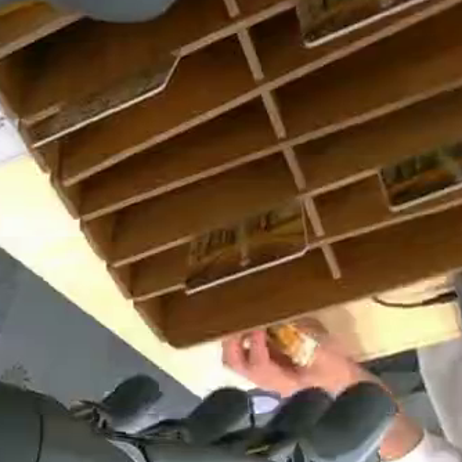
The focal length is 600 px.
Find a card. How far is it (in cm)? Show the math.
Location: (252, 245)
Opposite edges: (189, 266), (306, 225)
Apparent size = sqrt((306 - 189)**2 + (266 - 225)**2) = 124 px
True size ~ 5.4 cm
Distance = focal length * true size / apparent size = 600 * 5.4 / 124 = 26.1 cm
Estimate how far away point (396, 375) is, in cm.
293.8
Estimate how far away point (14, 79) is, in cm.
25.2
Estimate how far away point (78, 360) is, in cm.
137.1
